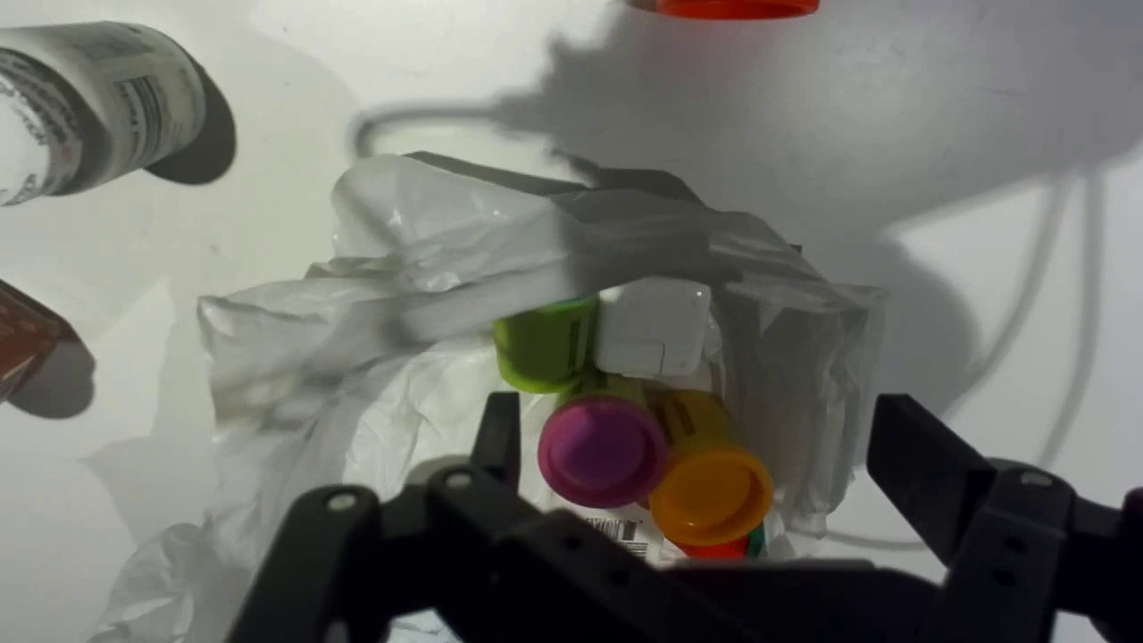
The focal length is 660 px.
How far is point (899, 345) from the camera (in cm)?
30.2
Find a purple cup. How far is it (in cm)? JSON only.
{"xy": [603, 455], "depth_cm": 25.9}
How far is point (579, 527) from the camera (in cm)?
9.5
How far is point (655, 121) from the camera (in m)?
0.252
